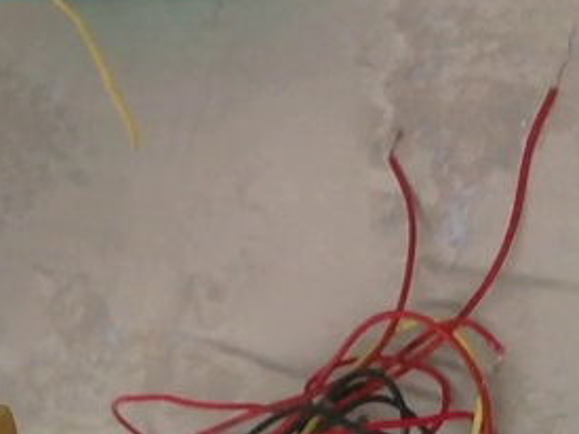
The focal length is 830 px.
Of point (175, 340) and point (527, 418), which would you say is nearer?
point (527, 418)

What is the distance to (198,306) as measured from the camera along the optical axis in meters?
0.443

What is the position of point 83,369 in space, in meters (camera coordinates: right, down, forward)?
(-0.120, 0.088, 0.492)

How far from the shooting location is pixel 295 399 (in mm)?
384

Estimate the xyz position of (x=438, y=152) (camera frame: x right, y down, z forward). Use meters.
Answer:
(0.067, -0.029, 0.368)

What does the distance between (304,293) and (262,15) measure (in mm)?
154

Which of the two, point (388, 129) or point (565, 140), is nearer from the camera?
point (565, 140)

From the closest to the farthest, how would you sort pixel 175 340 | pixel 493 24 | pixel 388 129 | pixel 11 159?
1. pixel 493 24
2. pixel 388 129
3. pixel 175 340
4. pixel 11 159

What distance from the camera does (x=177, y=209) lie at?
0.464 metres

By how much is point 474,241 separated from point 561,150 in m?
0.052

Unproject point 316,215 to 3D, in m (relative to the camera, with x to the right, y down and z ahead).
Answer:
(0.013, -0.001, 0.405)

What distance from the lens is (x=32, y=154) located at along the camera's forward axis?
1.824 feet

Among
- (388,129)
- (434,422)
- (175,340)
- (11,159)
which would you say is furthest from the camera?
(11,159)

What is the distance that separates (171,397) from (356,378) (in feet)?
0.441

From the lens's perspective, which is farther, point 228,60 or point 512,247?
point 228,60

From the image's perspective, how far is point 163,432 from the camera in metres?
0.446

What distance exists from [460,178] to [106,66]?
0.858 feet

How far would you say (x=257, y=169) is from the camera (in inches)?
16.99

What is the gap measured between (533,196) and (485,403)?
0.084 m

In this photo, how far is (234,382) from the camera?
0.422 meters

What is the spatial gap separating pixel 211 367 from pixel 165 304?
0.048 meters

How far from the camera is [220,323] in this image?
0.433 metres

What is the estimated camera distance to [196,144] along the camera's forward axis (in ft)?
1.515
